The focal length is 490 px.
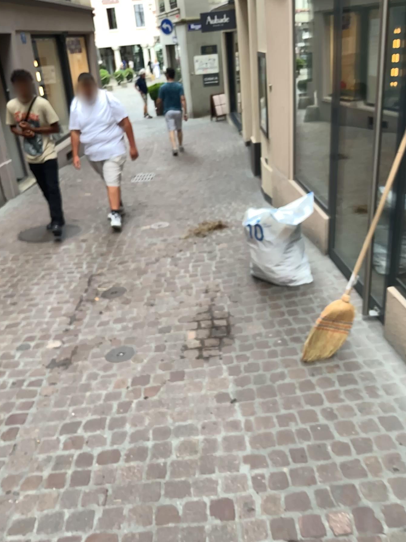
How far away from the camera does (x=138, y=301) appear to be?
3.66m

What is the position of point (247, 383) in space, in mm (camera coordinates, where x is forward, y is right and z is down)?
(2578, 232, 593)

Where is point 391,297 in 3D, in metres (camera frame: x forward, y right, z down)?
(2.74, 1.06, 0.15)

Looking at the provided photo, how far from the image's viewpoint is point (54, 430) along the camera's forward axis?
2398 mm

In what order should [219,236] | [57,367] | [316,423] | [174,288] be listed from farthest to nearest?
[219,236] > [174,288] > [57,367] > [316,423]

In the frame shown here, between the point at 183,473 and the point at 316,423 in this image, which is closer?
the point at 183,473

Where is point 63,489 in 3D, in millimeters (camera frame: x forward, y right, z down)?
(2046, -580, 911)

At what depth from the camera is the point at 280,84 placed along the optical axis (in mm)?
4666

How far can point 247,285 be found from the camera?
3644mm

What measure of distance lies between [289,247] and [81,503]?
2.15 metres

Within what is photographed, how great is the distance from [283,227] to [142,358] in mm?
1297

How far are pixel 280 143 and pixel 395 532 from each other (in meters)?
3.79

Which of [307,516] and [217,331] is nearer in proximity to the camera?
[307,516]

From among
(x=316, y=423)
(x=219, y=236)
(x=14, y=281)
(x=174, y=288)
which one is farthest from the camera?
(x=219, y=236)

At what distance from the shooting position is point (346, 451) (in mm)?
2070

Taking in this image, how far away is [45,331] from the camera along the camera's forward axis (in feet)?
11.1

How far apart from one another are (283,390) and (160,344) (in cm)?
89

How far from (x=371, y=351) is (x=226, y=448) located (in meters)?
1.04

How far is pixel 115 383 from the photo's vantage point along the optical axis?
272 centimetres

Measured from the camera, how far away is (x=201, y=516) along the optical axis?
6.06ft

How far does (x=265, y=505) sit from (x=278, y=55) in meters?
4.09

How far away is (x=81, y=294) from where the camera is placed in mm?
3892

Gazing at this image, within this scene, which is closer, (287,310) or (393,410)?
(393,410)
